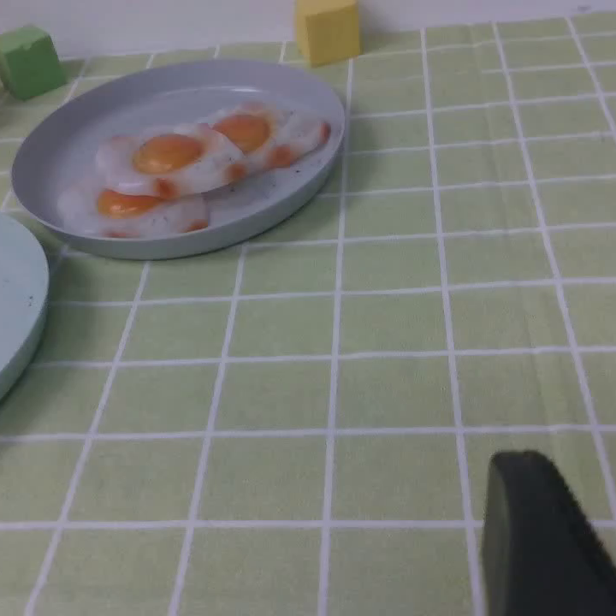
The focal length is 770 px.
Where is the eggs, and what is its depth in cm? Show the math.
Pixel: (165, 157)
Endpoints: (101, 176), (236, 146)
Span in the image = sqrt((236 - 101)^2 + (176 - 146)^2) = 138 px
Real span: about 7.3 cm
Distance from the camera = focal length * real span / span in the image = 770 * 7.3 / 138 = 40.7 cm
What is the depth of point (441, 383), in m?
0.30
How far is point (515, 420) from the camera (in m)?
0.29
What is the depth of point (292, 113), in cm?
45.5
